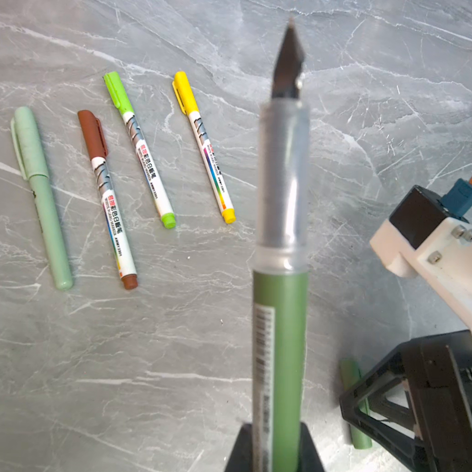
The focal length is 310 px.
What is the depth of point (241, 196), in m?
0.262
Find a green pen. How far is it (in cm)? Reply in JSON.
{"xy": [24, 125], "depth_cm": 22.6}
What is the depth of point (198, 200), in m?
0.251
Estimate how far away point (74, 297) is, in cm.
20.7
